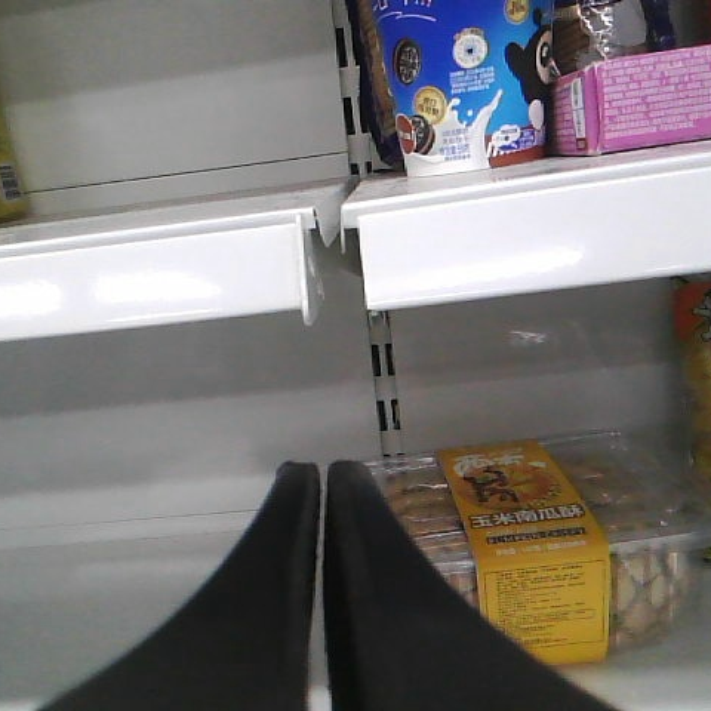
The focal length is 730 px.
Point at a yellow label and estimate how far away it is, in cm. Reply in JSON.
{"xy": [532, 547], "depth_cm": 39.7}
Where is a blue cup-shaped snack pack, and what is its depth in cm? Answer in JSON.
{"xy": [465, 73], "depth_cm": 31.7}
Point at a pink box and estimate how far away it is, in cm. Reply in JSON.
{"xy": [682, 98], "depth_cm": 27.9}
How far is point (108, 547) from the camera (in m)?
0.655
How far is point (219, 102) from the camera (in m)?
0.561
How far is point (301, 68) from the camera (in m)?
0.550
